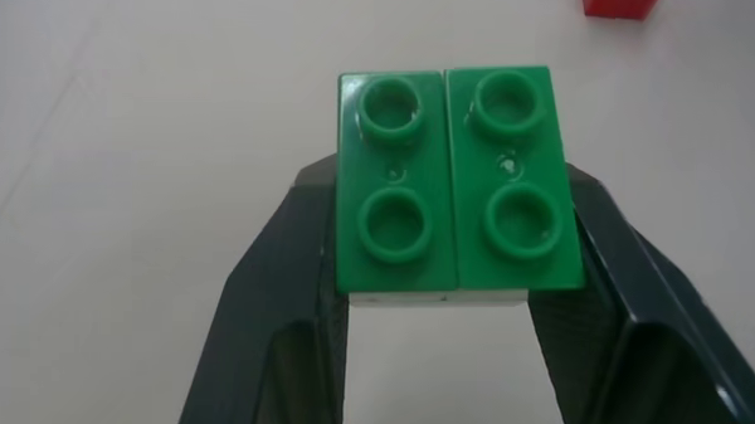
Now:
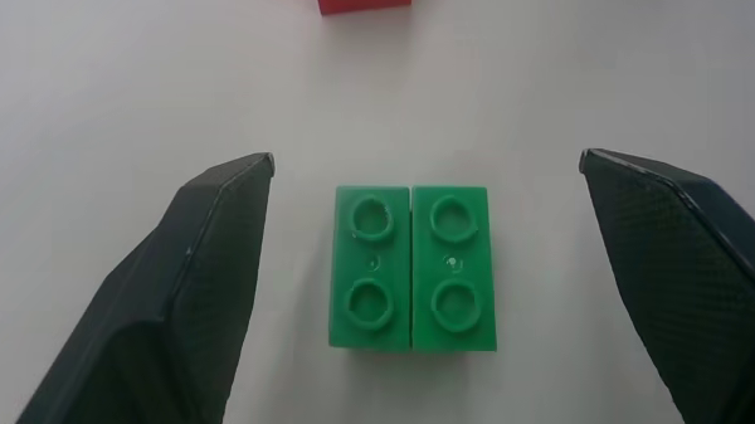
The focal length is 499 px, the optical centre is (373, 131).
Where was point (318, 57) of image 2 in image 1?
[580, 38]
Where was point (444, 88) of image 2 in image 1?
[667, 74]
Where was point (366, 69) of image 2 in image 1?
[613, 53]
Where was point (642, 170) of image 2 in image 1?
on the gripper
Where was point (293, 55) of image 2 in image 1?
[563, 34]
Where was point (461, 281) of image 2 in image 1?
moved
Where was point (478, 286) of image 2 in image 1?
moved
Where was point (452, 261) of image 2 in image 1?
moved
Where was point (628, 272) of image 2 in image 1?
on the gripper
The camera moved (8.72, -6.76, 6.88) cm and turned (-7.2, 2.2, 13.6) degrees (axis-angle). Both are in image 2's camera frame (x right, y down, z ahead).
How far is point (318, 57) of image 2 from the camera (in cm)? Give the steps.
In image 1: (580, 38)
Lens distortion: small
Without the rotation = (580, 38) rotated by (7.2, -2.2, -13.6) degrees = (530, -72)
Parallax in x = 530 - 318 = 212 px
Pixels from centre = 530 - 373 = 157 px
Depth = (focal length * move right - pixels from centre * move ahead) / parallax = (499 * 8.72 - 157 * 6.88) / 212 = (4351.28 - 1080.16) / 212 = 3271.12 / 212 = 15.4 cm
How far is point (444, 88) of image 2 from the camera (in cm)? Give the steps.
In image 1: (667, 74)
Lens distortion: small
Without the rotation = (667, 74) rotated by (7.2, -2.2, -13.6) degrees = (621, -55)
Parallax in x = 621 - 444 = 177 px
Pixels from centre = 621 - 373 = 248 px
Depth = (focal length * move right - pixels from centre * move ahead) / parallax = (499 * 8.72 - 248 * 6.88) / 177 = (4351.28 - 1706.24) / 177 = 2645.04 / 177 = 14.9 cm
